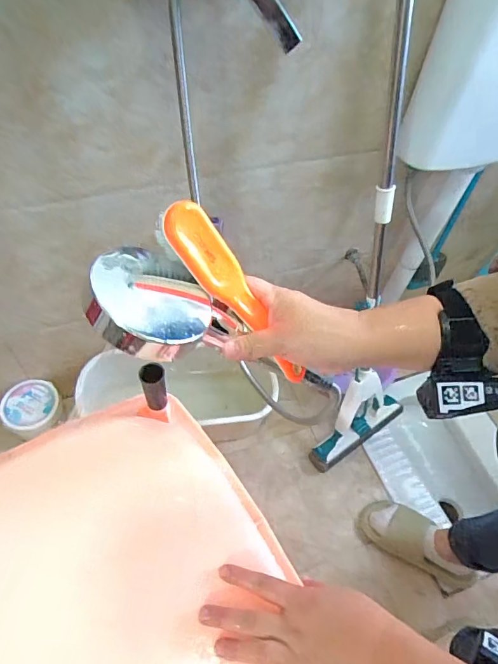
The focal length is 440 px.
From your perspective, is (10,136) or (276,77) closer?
(10,136)

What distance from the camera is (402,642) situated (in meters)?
0.342

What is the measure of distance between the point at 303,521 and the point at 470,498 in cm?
54.5

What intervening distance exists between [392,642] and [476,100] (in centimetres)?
72.5

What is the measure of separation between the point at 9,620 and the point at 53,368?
24.36 inches

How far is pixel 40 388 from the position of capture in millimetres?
951

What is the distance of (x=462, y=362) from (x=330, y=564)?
82.6 cm

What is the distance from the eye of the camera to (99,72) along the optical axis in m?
0.516

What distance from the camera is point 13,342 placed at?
2.768ft

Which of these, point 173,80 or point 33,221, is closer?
point 173,80

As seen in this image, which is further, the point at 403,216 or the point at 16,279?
the point at 403,216

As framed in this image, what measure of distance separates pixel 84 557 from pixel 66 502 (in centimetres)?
5.9

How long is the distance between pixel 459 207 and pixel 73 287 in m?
0.859

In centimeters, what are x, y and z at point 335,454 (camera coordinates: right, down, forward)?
(21.7, 30.7, 109.9)

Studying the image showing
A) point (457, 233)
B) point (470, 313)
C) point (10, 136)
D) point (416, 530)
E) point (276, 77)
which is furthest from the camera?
point (457, 233)

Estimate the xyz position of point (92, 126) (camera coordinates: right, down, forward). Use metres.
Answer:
(-0.202, -0.266, 0.567)

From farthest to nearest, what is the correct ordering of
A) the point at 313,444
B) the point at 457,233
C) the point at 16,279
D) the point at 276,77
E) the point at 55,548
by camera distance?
the point at 457,233, the point at 313,444, the point at 16,279, the point at 276,77, the point at 55,548

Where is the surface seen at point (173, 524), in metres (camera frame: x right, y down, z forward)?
(-0.082, 0.210, 0.478)

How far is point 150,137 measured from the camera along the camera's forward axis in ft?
2.026

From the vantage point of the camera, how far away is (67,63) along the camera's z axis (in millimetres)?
491

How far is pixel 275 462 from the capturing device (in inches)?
43.30

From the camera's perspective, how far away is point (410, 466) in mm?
1151

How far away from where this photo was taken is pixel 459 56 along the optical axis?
24.97 inches
